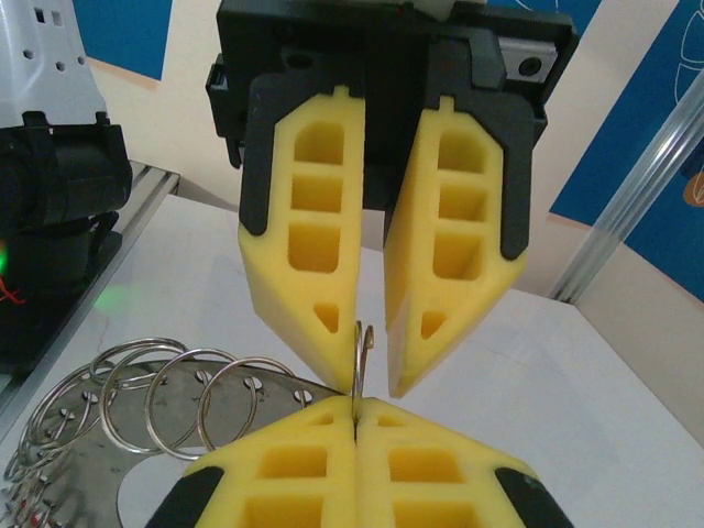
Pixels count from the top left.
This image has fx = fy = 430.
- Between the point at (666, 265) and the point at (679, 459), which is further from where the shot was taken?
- The point at (666, 265).
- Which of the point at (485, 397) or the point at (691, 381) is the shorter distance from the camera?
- The point at (485, 397).
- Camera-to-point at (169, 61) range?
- 0.565 m.
